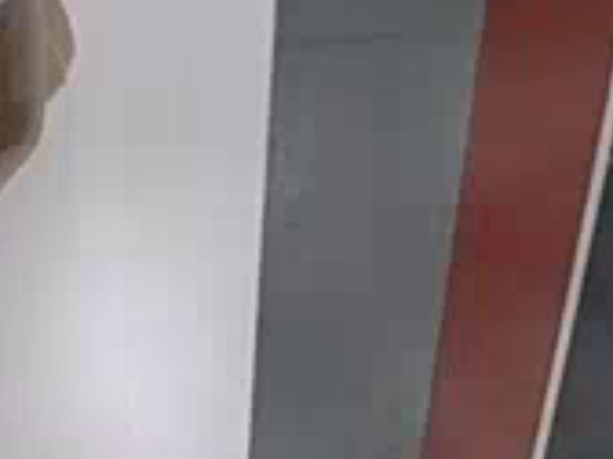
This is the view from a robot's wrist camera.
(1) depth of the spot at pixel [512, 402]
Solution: Roughly 2.91 metres from the viewpoint.
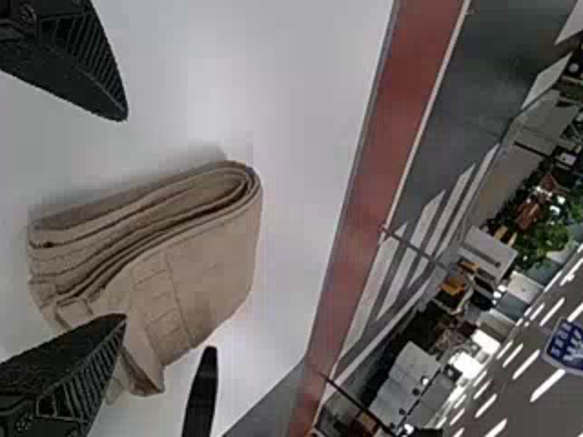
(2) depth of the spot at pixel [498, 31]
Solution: Roughly 3.28 metres from the viewpoint.
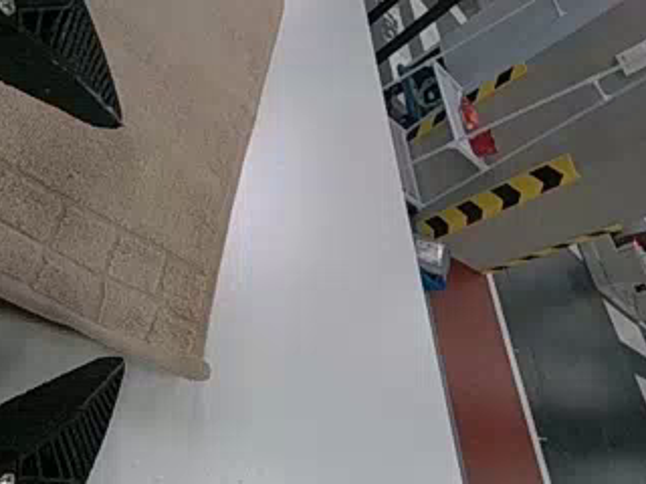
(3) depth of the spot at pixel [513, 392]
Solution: Roughly 2.51 metres from the viewpoint.
